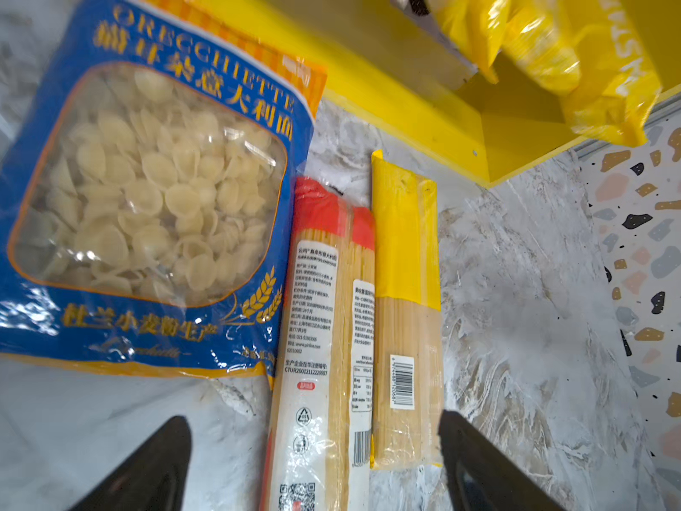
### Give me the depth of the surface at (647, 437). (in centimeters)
around 58.4 cm

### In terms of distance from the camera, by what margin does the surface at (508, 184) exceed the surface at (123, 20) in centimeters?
around 33.8 cm

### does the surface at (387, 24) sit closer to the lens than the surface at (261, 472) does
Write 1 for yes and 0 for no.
0

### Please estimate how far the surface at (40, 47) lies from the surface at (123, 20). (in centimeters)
around 7.0 cm

